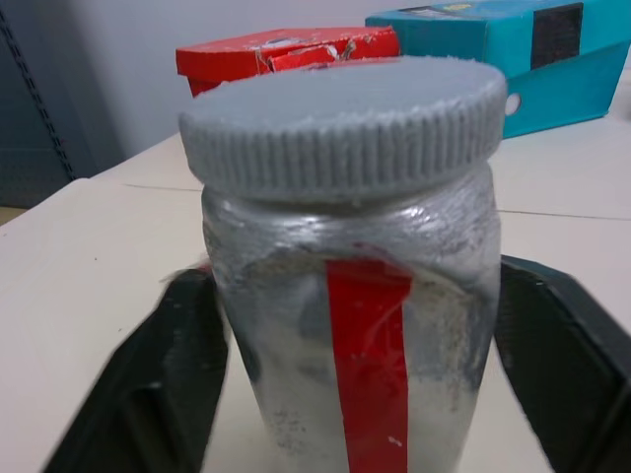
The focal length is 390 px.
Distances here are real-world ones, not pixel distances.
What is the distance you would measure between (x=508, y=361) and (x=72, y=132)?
1.007 m

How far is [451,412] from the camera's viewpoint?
0.238 feet

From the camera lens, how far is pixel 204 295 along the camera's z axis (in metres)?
0.074

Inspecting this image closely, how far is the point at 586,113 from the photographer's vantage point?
1.176ft

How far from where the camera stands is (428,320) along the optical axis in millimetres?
61

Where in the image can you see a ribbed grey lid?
(345, 122)

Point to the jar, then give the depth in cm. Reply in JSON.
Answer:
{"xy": [349, 325], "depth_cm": 6.1}

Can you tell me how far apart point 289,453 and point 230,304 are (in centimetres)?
4.0

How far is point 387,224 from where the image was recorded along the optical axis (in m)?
0.055

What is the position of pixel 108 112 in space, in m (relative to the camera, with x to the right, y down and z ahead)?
(-0.437, -0.267, 0.828)

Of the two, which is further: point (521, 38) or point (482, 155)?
point (521, 38)

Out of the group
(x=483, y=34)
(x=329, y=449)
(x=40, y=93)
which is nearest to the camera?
(x=329, y=449)

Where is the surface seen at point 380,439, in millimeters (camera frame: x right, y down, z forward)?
(12, 38, 72)

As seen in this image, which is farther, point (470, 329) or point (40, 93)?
point (40, 93)

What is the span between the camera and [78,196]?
0.321 m

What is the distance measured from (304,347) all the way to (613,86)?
0.417m

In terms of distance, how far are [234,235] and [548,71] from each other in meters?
0.358

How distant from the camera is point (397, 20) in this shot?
38.9cm

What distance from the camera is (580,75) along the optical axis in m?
0.328
